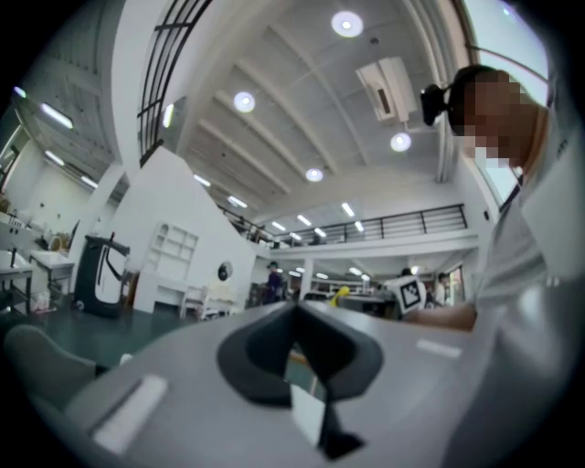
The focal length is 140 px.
In this image, is point x=244, y=140 over 400 centimetres away from the camera? (yes/no)
Answer:
Yes.
How far does point x=382, y=177 lie from the point of view of this shot (cm)? A rough figure will do. Don't use digits.
Answer:
Four hundred thirty-four centimetres.
Point x=344, y=183 and point x=409, y=243: distance (cm)? A rough figure will do. Don't use digits.
Answer:
Three hundred forty-six centimetres.
Tell me how far it is between point x=328, y=203 and point x=382, y=177. Report lengths in cm. A rough figure will do. Don't use digits.
Answer:
Two hundred thirty-four centimetres.
